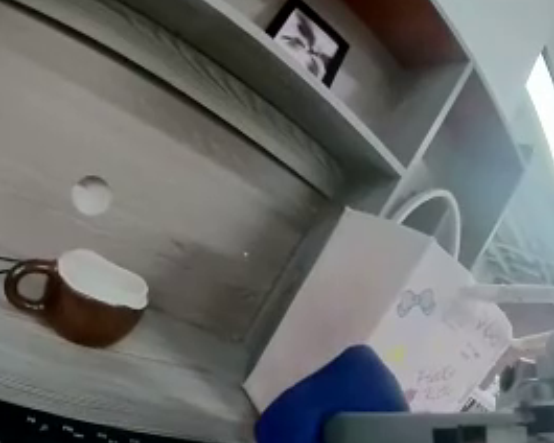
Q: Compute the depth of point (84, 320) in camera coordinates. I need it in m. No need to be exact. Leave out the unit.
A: 0.25
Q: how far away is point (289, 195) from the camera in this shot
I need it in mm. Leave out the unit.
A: 498
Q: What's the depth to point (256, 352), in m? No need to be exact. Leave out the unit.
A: 0.46
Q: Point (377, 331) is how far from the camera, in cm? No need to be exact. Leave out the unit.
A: 26
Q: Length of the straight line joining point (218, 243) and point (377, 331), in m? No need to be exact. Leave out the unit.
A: 0.28
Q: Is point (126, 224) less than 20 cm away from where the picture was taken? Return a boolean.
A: False
